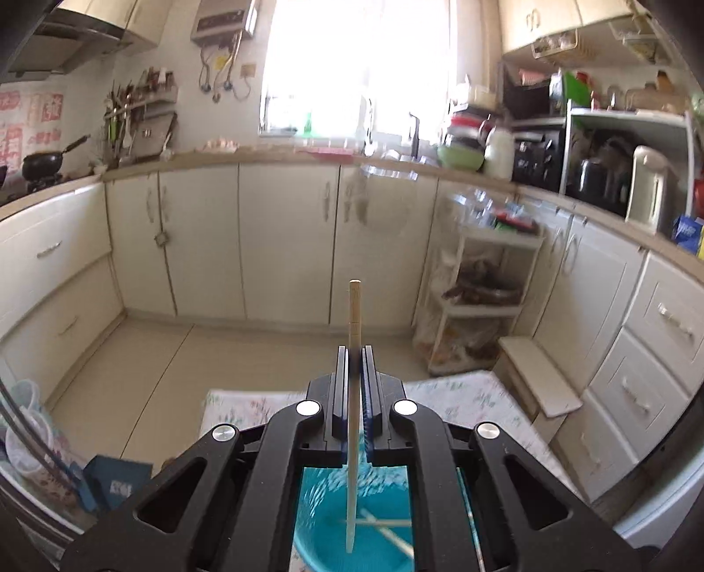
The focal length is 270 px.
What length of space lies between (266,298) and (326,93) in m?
1.139

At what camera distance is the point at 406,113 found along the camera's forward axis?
51.06 inches

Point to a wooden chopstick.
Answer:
(354, 308)

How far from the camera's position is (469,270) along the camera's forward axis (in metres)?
0.949

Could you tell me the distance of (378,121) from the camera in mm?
1308

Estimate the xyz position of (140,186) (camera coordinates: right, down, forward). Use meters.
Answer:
(-0.870, -0.411, 0.811)

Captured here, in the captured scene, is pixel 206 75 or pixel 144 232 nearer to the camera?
pixel 144 232

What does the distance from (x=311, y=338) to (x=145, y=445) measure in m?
0.831

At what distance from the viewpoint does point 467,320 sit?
984 millimetres

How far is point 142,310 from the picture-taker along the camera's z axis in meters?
1.074

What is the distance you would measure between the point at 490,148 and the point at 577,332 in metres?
0.812

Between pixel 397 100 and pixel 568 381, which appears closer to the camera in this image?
pixel 568 381

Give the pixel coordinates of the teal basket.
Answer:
(326, 506)

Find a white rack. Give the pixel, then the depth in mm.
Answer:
(479, 299), 858 mm

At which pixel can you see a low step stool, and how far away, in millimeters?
(540, 377), 651 millimeters

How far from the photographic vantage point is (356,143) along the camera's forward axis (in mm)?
1333

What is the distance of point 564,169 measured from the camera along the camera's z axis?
0.774 metres

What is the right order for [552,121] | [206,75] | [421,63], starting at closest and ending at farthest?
1. [552,121]
2. [206,75]
3. [421,63]

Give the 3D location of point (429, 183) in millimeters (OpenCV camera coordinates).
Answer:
(290, -375, 915)

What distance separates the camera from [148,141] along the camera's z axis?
1031mm

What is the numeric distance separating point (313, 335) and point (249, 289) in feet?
1.162
